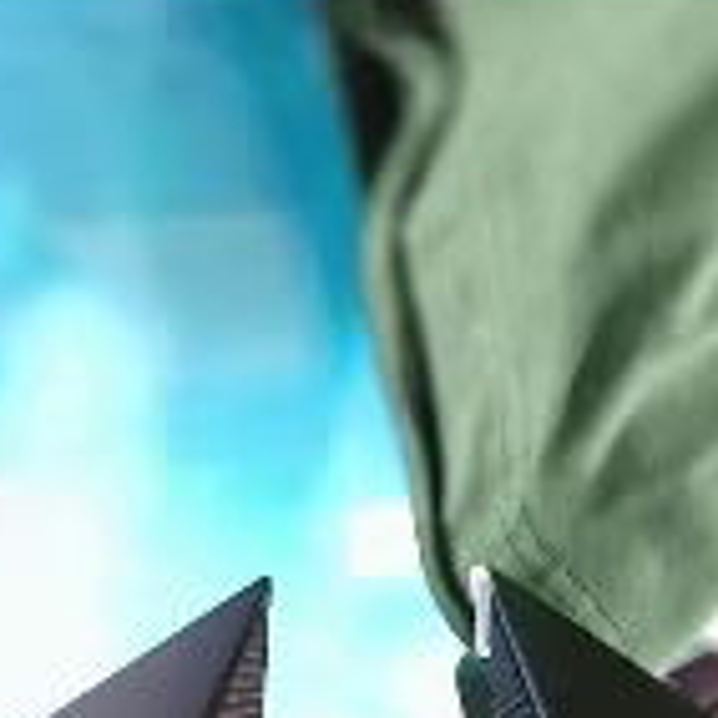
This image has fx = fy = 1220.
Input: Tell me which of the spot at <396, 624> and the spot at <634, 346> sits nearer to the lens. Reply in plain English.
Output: The closer one is the spot at <634, 346>.
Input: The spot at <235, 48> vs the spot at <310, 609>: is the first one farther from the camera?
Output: No.
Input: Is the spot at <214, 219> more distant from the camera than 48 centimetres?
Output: No.
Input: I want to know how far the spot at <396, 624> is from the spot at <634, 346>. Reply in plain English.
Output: It comes to 9.5 centimetres.
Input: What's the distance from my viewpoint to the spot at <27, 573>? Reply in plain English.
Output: Maybe 20.6 centimetres.
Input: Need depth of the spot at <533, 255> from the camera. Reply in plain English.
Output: It's 23.6 centimetres away.
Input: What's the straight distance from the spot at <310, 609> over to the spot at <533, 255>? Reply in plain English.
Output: Approximately 9.4 centimetres.
